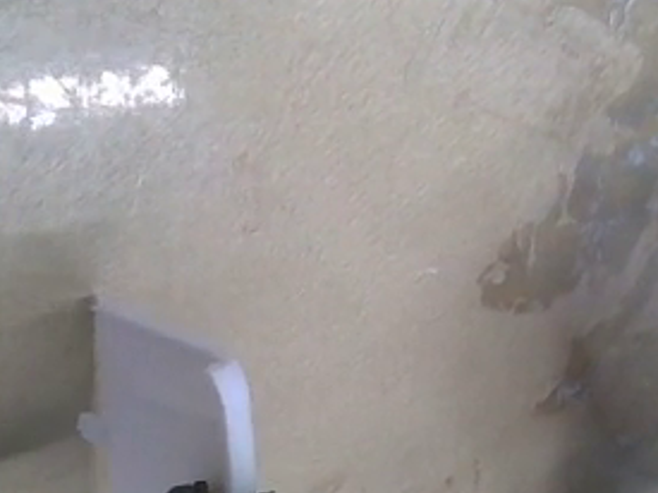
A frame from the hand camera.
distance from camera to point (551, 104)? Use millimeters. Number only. 204
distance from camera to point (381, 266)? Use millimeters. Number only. 190
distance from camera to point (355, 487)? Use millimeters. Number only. 213
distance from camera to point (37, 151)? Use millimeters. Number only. 135
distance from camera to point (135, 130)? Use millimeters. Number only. 143
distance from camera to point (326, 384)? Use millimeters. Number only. 193
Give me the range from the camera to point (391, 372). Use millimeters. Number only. 205
